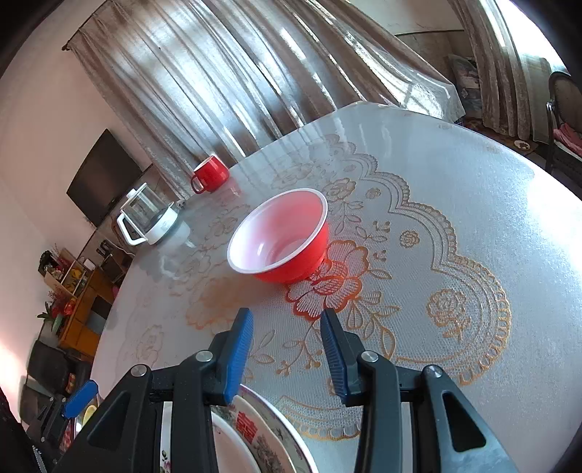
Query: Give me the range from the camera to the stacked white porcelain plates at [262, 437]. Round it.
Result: Maybe 10 centimeters.
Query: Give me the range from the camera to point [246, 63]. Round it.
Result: Maybe 115 centimeters.
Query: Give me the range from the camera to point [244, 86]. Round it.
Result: Maybe 128 centimeters.
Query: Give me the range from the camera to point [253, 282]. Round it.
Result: Maybe 26 centimeters.
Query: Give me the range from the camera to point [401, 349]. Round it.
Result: Maybe 13 centimeters.
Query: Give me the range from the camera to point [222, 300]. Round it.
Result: Maybe 27 centimeters.
